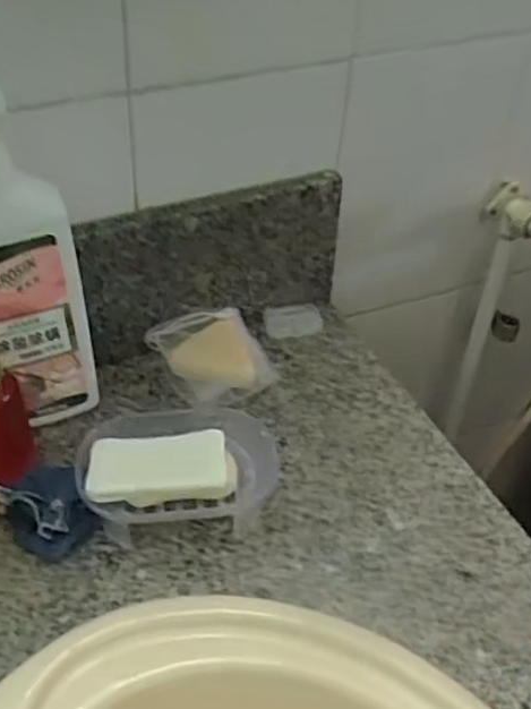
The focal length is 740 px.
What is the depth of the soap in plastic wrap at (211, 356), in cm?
71.9
